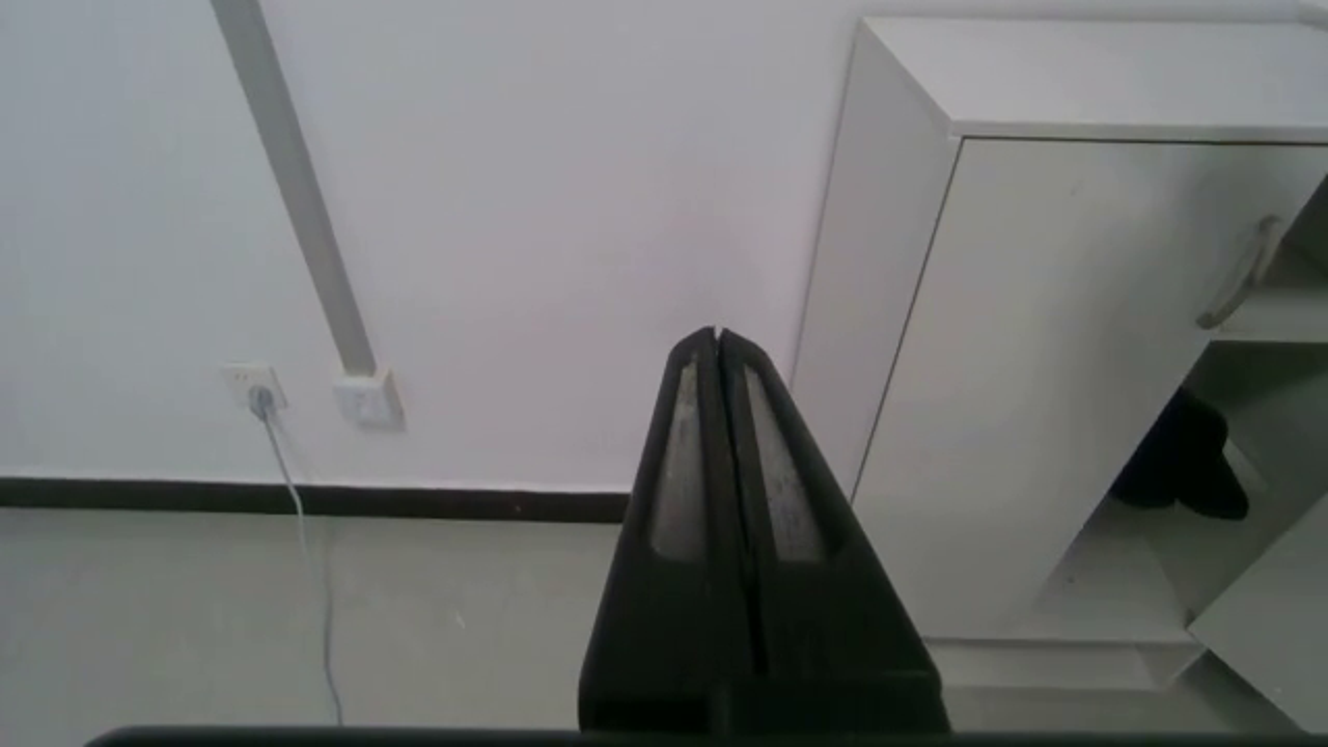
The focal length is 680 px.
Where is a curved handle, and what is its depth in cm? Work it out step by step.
Position in the image: (1266, 241)
Endpoints: (1211, 329), (1281, 218)
Apparent span = √((1281 − 1211)² + (329 − 218)²) = 131 px
Real span ≈ 7.6 cm
Depth = focal length × real span / apparent span = 680 × 7.6 / 131 = 39.5 cm
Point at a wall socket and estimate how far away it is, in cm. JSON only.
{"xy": [245, 374], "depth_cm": 81.8}
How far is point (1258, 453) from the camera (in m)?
0.68
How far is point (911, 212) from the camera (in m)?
0.42
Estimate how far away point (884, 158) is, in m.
0.48
